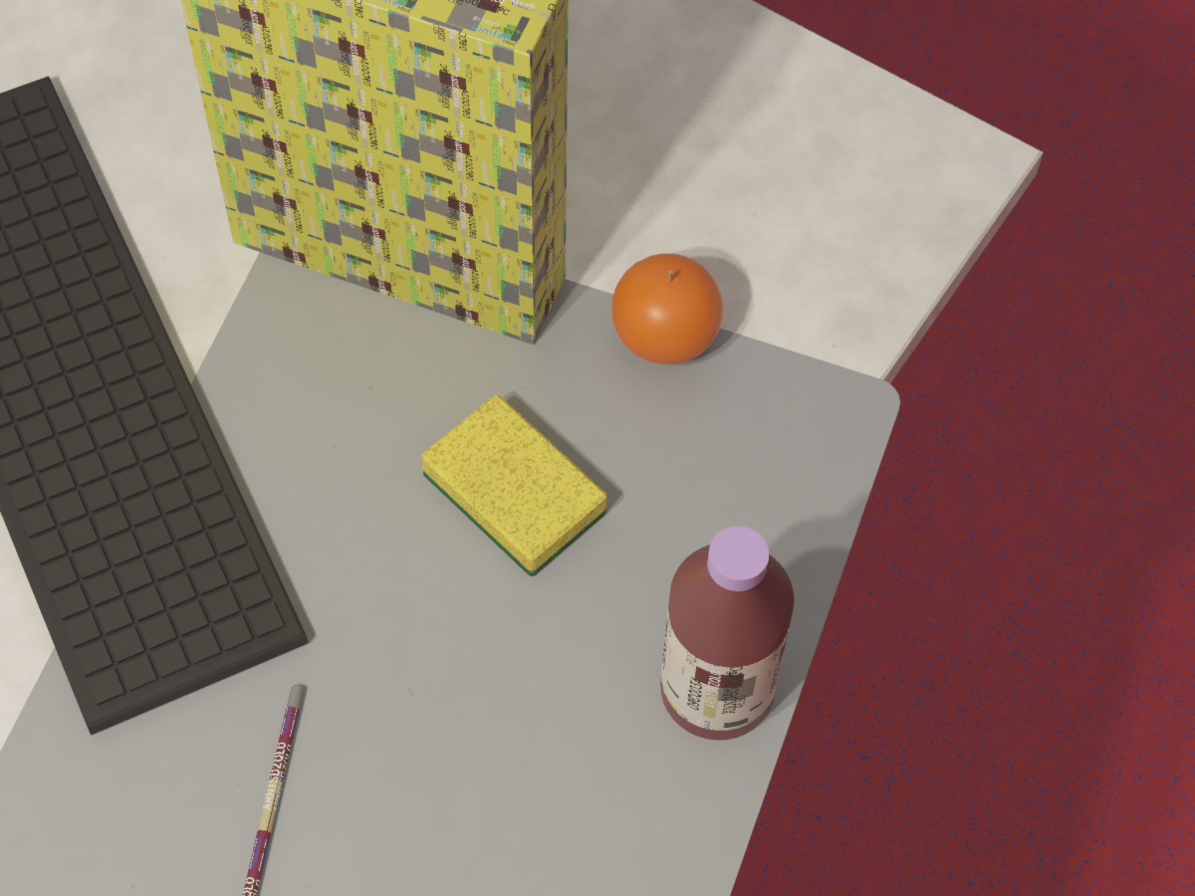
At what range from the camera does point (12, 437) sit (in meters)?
1.37

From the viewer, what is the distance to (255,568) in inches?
52.30

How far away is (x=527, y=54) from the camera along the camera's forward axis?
1.17 m

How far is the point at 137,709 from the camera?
1294mm

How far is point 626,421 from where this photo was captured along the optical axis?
1.40 meters

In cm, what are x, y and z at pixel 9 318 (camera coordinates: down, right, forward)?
(-7.8, -35.4, 140.5)

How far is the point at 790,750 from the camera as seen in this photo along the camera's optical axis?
7.248ft

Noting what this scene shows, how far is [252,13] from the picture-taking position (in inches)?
48.52

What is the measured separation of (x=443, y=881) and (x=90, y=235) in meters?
0.47

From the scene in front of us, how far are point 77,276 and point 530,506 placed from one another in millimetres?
320

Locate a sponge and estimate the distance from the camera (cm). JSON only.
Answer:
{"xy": [514, 485], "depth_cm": 134.8}

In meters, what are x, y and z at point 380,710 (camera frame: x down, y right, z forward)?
(0.147, -0.121, 1.307)

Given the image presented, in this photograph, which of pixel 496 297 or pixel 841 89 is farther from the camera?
pixel 841 89

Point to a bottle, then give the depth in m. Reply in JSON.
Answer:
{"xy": [725, 635], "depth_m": 1.190}

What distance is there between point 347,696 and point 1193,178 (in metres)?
1.52

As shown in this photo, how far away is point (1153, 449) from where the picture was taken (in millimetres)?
2371

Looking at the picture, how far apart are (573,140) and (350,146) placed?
22.6 cm

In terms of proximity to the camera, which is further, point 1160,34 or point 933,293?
point 1160,34

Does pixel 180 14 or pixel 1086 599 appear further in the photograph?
pixel 1086 599
